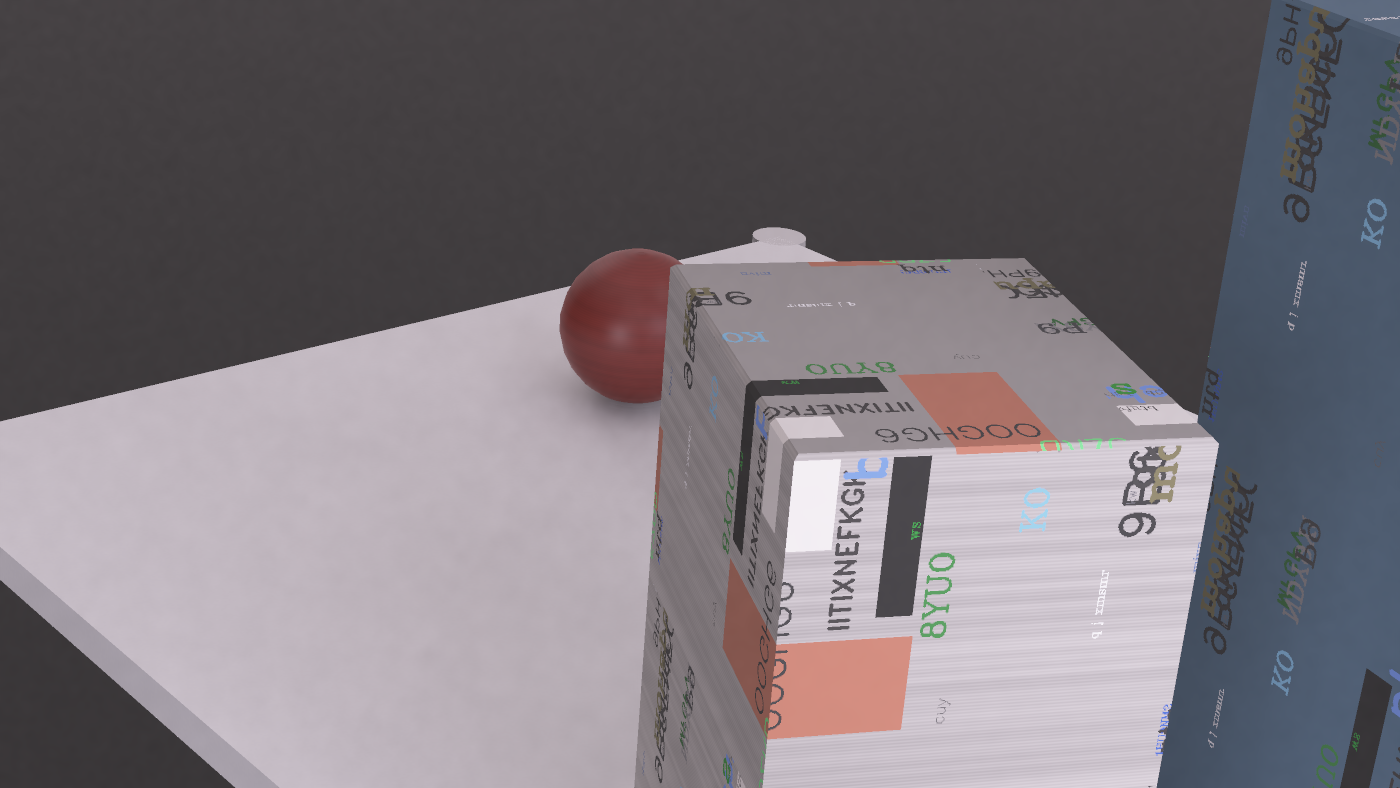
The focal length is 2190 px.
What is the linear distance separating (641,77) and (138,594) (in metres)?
2.683

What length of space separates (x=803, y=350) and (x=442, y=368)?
29.3 cm

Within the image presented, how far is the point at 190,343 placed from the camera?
6.999 feet

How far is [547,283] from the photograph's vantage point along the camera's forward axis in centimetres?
235.1

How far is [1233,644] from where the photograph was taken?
39.7 cm

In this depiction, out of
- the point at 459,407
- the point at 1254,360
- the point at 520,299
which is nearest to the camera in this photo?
the point at 1254,360

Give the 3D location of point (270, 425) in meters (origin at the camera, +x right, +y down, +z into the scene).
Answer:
(-0.114, 0.008, 0.582)

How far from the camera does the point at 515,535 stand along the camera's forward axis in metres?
0.534

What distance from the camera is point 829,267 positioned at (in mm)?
381

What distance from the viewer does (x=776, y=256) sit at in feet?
2.397

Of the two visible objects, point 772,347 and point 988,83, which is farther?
point 988,83

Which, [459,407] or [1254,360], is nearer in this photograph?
[1254,360]

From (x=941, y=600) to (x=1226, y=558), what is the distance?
92mm

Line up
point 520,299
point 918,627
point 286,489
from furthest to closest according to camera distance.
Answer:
point 520,299 > point 286,489 > point 918,627

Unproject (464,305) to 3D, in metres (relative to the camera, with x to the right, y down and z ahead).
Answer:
(-0.244, -0.092, 2.276)

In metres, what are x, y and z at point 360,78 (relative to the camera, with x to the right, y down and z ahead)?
(-0.468, -0.435, 3.024)

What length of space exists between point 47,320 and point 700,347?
1914mm

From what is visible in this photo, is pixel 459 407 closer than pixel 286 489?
No

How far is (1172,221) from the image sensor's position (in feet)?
8.852

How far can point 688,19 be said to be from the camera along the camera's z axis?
346.2 centimetres

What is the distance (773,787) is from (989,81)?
2.990m

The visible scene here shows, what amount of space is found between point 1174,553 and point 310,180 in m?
2.356

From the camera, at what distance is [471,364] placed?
0.629 m
